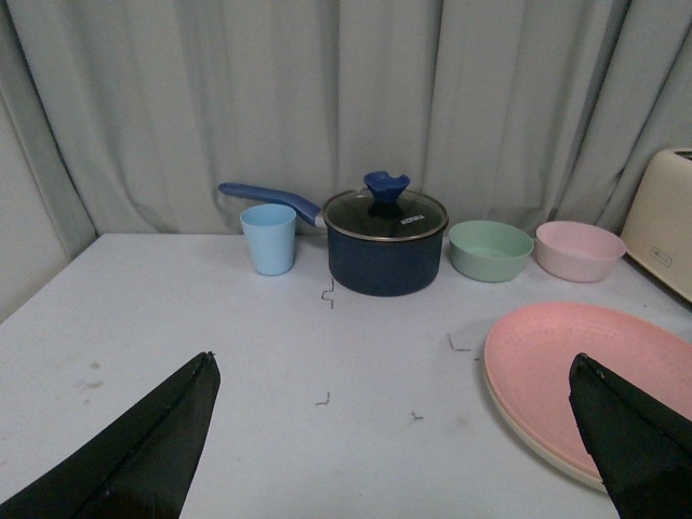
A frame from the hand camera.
Considering only the image's vertical axis, the way the pink plate at (534, 343) lies from the pink bowl at (589, 248) is down.
In this shot, the vertical image direction of the green bowl at (493, 262) with respect to the pink plate at (534, 343) is up.
To be horizontally centred in the photo, the pink plate at (534, 343) would need to move left.
In order to be centred horizontally, the green bowl at (493, 262) would have to be shifted to the left.
